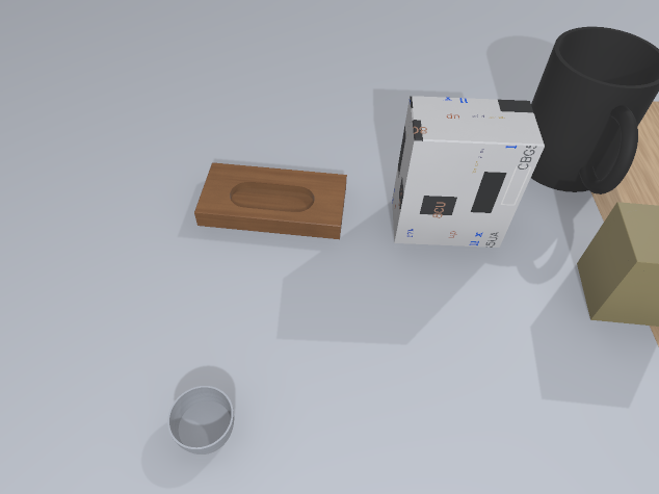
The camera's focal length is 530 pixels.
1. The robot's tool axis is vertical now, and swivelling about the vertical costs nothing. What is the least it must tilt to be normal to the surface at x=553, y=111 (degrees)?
roughly 90°
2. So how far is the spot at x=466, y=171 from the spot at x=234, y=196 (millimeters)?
roughly 170 mm
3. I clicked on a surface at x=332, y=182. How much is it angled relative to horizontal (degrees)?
roughly 0°
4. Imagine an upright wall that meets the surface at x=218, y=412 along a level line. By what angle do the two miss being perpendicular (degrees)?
roughly 1°
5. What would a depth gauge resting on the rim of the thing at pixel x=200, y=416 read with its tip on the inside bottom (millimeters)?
roughly 14 mm
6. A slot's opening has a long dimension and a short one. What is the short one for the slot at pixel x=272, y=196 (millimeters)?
roughly 26 mm
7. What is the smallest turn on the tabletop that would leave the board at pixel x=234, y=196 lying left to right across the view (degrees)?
roughly 6°
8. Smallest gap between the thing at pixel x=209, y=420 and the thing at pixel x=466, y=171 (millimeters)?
roughly 159 mm
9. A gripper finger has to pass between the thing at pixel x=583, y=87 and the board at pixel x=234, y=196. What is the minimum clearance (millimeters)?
roughly 144 mm
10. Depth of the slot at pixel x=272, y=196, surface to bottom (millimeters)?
roughly 7 mm
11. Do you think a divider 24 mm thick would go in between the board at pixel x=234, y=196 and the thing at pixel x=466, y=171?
yep
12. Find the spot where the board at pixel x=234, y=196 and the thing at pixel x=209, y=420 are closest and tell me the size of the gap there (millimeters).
roughly 126 mm
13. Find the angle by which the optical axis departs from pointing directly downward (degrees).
roughly 39°
